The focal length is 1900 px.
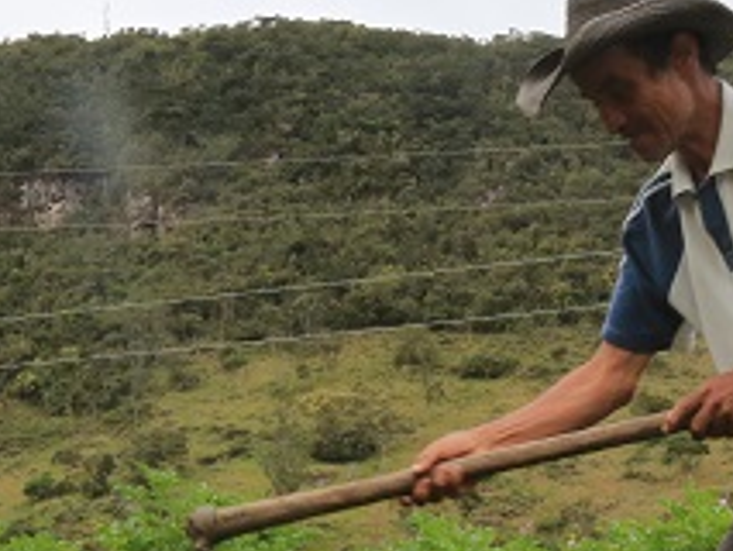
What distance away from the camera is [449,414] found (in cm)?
5912

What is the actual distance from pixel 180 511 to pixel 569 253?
64.5 m

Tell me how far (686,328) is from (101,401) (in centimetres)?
6405

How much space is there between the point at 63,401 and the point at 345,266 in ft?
52.4

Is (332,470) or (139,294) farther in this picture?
(139,294)

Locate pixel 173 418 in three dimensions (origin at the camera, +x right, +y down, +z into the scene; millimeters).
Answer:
(-6399, 4811, 64286)

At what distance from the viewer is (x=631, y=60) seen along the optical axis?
3.81m

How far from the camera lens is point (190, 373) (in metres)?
70.1

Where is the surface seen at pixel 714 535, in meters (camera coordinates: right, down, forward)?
(1.93, 1.44, 10.37)

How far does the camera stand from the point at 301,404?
2451 inches

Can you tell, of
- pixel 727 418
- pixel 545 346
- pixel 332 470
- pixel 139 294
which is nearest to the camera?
pixel 727 418

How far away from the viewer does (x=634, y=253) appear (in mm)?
4189

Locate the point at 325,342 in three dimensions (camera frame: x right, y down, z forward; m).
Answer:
(-1.47, 2.48, 70.19)

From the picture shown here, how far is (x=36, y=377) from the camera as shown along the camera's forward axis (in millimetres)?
70134

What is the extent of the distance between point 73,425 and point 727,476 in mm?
22584

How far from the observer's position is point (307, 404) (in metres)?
61.6

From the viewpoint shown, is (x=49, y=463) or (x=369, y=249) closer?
(x=49, y=463)

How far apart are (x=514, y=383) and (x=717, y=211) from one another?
59409mm

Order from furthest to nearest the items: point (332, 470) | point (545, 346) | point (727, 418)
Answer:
point (545, 346) > point (332, 470) > point (727, 418)

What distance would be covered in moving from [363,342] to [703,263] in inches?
2620

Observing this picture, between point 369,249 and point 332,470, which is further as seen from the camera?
point 369,249

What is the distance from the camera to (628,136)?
3849 millimetres

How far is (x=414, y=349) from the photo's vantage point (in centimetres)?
6829
